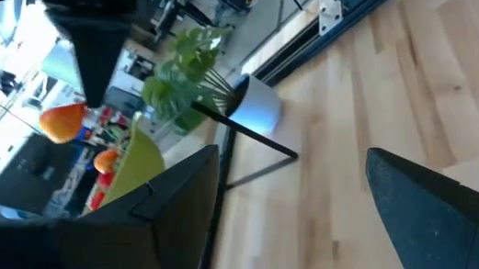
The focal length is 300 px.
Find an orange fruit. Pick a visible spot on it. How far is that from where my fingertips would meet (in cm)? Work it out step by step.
Where the fingertips would meet: pixel (294, 158), depth ≈ 11.0 cm
Orange fruit: pixel (60, 118), depth ≈ 22.8 cm
Ahead = object depth − fingertip depth = 22.8 − 11.0 = 11.8 cm
Right of the fingertips ≈ -17.0 cm
Down from the fingertips ≈ -0.9 cm
Straight-line distance = √(ahead² + right² + down²) = √(11.8² + (-17.0)² + (-0.9)²) = 20.7 cm
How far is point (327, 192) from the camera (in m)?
0.361
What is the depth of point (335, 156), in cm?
37.9
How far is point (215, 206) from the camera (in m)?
0.566
